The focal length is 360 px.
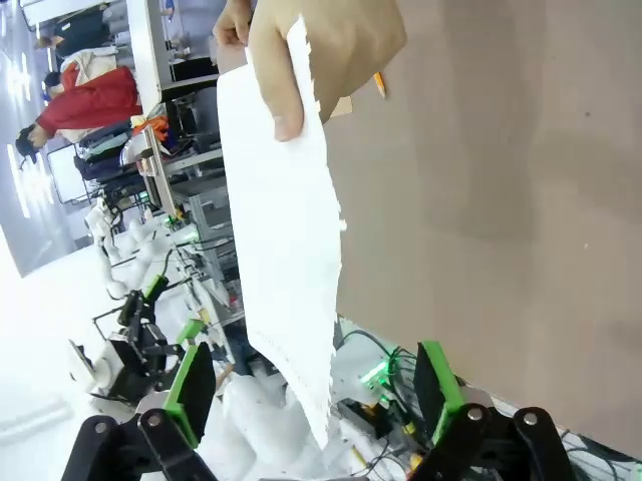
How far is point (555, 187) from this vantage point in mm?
268

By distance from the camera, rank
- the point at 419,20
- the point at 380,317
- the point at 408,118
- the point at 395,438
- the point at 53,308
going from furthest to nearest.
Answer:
1. the point at 53,308
2. the point at 395,438
3. the point at 380,317
4. the point at 408,118
5. the point at 419,20

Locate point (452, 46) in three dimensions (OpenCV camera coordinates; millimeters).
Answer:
(126, -195, 296)

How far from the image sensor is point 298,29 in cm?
14.9

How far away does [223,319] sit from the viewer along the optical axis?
2460 millimetres

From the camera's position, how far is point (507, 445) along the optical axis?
0.08 metres

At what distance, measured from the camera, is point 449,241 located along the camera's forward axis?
39.9cm

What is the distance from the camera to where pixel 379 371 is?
33.55 inches

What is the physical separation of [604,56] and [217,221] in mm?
2375

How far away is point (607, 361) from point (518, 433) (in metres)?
0.29

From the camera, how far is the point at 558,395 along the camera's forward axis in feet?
1.06

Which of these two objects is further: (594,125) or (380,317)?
(380,317)

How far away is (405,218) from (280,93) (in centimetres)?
31.1

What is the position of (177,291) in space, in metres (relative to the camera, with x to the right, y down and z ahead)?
(-1.105, 0.318, 2.621)

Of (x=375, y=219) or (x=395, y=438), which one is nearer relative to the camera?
(x=375, y=219)

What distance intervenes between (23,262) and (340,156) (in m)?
4.79

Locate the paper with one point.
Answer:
(292, 261)

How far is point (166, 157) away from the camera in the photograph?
332.7cm
